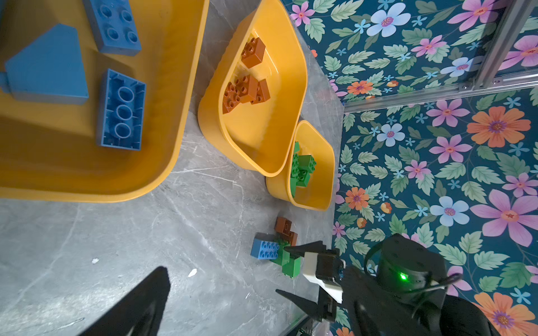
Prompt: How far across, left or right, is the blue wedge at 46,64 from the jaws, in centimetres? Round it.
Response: 15 cm left

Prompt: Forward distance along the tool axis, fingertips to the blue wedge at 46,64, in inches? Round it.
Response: 3 in

